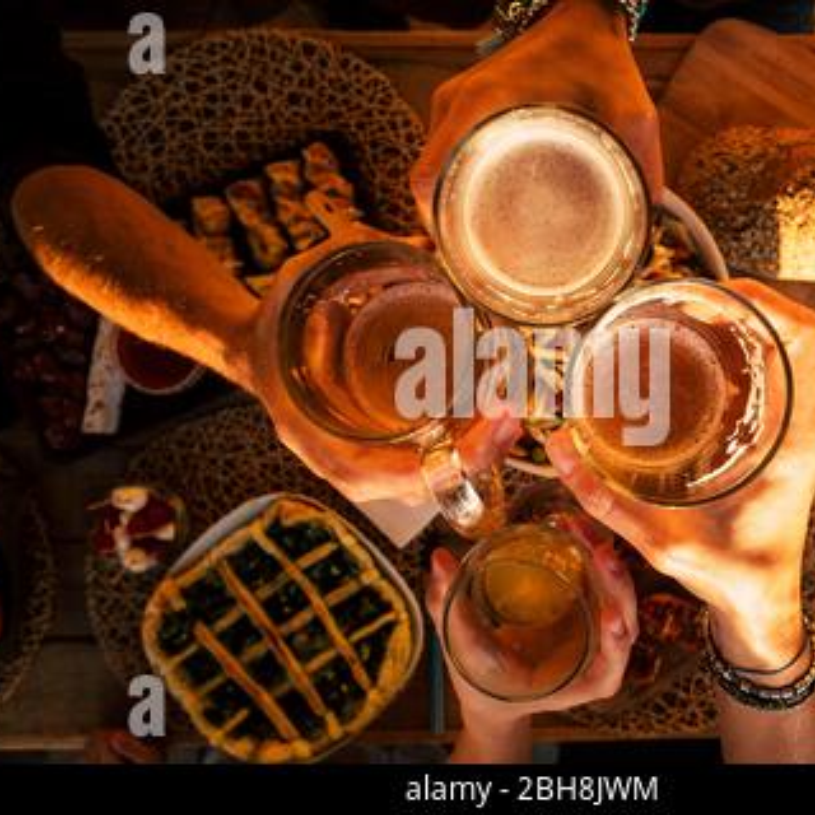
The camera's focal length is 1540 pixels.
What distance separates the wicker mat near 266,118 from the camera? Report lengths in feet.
5.6 feet
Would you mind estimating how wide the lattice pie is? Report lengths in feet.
0.9 feet
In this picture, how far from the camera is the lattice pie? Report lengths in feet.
5.7 feet
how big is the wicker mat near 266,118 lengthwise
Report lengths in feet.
1.1 feet
